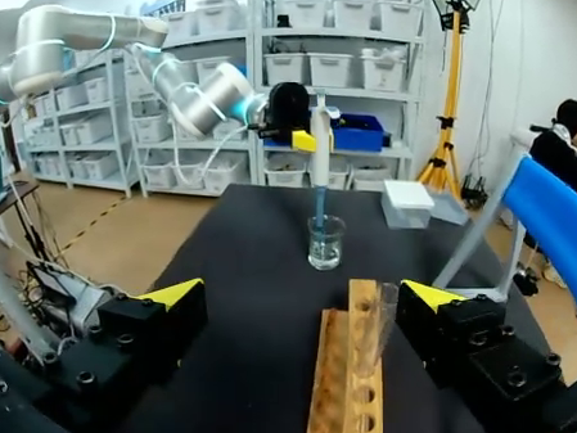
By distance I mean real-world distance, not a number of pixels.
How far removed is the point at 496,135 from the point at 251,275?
2.712 meters

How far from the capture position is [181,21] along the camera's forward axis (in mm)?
1554

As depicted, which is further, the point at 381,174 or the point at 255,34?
the point at 381,174

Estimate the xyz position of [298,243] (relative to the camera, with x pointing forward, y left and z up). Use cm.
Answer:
(56.4, -2.1, -5.6)

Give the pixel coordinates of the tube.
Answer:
(375,332)

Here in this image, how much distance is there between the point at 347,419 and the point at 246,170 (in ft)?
7.268

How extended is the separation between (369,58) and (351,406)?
179.2 cm

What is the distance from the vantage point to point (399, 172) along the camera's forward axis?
88.94 inches

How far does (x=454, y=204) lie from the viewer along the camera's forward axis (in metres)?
0.613

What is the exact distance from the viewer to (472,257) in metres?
0.477

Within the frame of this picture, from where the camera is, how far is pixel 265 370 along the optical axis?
319mm

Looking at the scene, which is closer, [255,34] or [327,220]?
[327,220]

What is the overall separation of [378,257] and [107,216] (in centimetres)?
241.6

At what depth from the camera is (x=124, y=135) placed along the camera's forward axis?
228.7 centimetres

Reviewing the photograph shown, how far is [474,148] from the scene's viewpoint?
208.1 cm

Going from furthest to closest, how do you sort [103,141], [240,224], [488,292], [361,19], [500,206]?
[103,141]
[361,19]
[240,224]
[488,292]
[500,206]

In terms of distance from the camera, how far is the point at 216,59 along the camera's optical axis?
168.2 cm

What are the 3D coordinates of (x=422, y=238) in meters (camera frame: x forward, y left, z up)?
(0.553, -0.296, -0.054)
